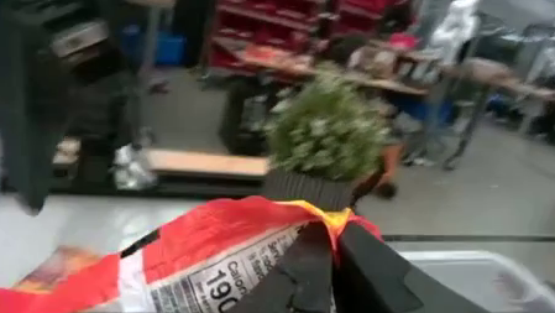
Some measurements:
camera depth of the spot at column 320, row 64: 3.32 metres
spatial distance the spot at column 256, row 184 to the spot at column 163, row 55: 3.71 metres
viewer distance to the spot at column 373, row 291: 0.07 metres
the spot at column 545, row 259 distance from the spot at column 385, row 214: 1.13 metres
